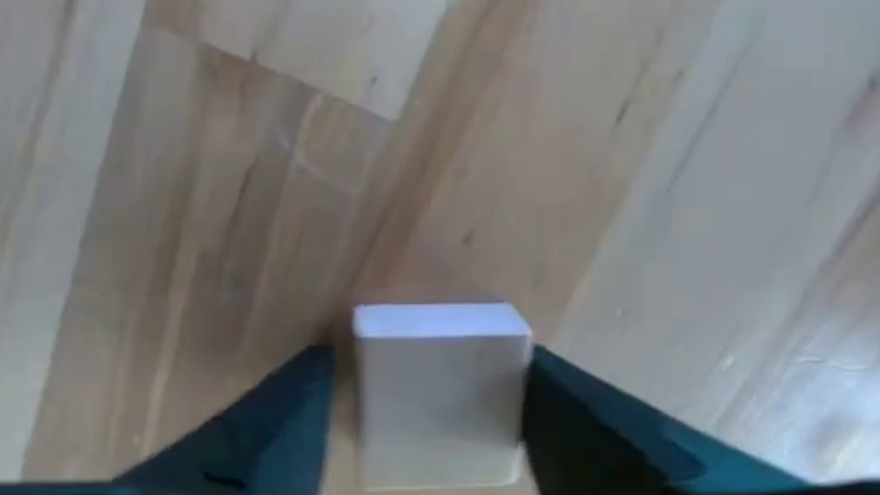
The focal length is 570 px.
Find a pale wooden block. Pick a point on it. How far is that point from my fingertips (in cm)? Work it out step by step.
Where the fingertips would meet: pixel (429, 368), depth: about 10.9 cm
Pale wooden block: pixel (443, 354), depth: about 9.4 cm
Forward = object depth - fingertip depth = 9.4 - 10.9 = -1.5 cm
Right of the fingertips: about 0.1 cm
Down from the fingertips: about -0.5 cm
Straight-line distance = sqrt(forward^2 + right^2 + down^2) = sqrt((-1.5)^2 + 0.1^2 + (-0.5)^2) = 1.6 cm
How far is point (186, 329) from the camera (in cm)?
10.3
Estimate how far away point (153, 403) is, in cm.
10.7
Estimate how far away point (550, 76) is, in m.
0.095
